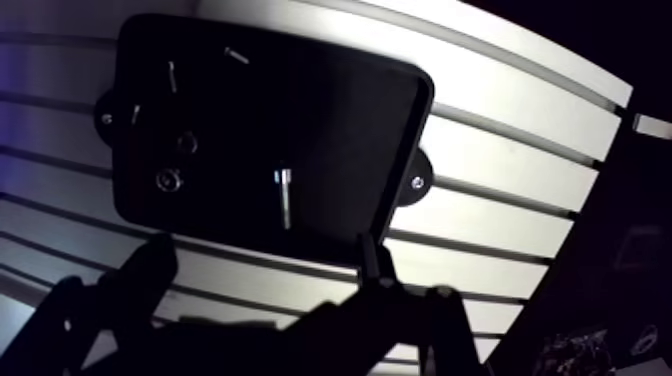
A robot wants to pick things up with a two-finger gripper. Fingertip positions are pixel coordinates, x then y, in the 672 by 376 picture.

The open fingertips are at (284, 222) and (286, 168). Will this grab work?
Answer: No

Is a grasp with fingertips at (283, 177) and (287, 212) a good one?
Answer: No

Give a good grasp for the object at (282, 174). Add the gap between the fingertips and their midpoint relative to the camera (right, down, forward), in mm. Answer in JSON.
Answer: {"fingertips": [[265, 194], [305, 196]], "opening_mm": 27, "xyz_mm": [-32, -2, 262]}

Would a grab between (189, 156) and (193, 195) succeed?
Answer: No

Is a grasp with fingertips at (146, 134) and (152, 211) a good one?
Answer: No

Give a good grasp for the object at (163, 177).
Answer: [[150, 158], [193, 194]]

